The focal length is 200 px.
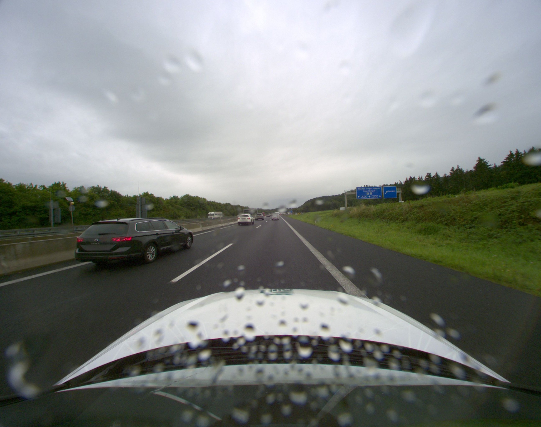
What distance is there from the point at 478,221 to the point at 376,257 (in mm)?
6746

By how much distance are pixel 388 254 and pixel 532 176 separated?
324 ft

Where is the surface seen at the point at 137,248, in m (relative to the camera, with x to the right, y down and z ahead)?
(-4.06, 1.07, 5.99)

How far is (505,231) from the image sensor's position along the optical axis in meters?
8.09

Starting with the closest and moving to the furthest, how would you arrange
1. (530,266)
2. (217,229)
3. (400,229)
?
(530,266), (400,229), (217,229)

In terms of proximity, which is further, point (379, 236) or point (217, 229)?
point (217, 229)

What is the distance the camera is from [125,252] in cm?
549

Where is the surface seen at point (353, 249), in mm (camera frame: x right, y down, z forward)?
(3291, 1527, 8414)

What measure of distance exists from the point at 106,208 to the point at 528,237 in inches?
3367

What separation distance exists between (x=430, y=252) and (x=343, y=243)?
146 inches

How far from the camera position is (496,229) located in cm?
840

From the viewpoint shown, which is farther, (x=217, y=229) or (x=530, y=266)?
(x=217, y=229)

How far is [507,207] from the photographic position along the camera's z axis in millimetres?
8771

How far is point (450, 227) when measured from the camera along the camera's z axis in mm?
10604

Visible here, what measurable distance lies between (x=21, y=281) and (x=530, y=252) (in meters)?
14.0

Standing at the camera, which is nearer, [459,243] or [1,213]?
[459,243]

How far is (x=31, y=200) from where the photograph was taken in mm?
46516

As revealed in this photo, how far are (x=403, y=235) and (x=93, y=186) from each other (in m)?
83.2

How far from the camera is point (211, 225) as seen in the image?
22.7 m

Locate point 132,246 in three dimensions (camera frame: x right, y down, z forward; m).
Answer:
(-4.12, 0.98, 5.87)

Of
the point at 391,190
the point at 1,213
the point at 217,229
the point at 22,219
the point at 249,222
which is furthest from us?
the point at 391,190

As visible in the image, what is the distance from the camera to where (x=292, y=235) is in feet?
46.6

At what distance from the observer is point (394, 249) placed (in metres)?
8.55
